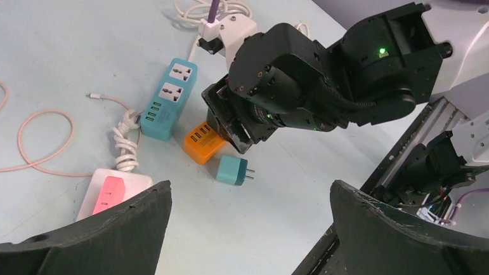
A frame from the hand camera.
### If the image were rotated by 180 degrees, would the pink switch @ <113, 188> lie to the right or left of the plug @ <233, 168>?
Right.

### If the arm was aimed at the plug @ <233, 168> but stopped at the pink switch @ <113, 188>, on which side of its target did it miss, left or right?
Left.

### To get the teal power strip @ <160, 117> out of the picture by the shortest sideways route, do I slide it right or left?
Left.

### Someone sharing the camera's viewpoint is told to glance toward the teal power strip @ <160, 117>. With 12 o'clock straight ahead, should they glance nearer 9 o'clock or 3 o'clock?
9 o'clock.

